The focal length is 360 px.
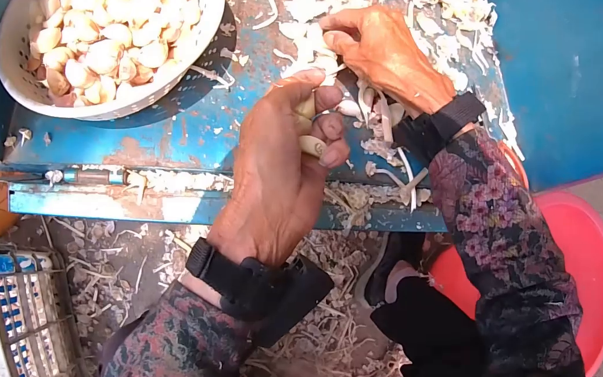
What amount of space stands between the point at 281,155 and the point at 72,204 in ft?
0.720

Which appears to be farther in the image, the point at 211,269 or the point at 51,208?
the point at 51,208

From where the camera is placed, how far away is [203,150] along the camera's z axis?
0.312 m

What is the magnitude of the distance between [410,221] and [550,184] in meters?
0.216

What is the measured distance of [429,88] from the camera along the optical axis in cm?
26.5

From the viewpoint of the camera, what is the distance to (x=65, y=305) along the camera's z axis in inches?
20.74

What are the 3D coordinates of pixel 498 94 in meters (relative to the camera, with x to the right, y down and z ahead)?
(0.274, -0.134, 0.434)

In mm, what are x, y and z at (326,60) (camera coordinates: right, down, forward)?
(26, -135, 362)

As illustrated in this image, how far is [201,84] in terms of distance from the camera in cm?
33.2

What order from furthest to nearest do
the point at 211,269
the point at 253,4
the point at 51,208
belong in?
the point at 253,4
the point at 51,208
the point at 211,269

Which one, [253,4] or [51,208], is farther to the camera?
[253,4]

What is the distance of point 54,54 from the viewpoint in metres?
0.251

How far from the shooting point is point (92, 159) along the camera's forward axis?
0.284 meters

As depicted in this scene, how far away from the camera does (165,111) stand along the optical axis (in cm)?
31.3

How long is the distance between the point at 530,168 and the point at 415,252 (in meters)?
0.325

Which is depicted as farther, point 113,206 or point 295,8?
point 295,8

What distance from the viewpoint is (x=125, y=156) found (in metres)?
0.291

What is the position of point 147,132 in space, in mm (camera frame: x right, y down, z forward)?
(-139, -51, 301)

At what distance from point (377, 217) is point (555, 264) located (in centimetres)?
18.7

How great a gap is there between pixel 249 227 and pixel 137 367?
0.120 m

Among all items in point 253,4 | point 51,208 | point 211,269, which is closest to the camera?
point 211,269

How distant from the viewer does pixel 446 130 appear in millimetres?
251

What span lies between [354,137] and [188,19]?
0.665 feet
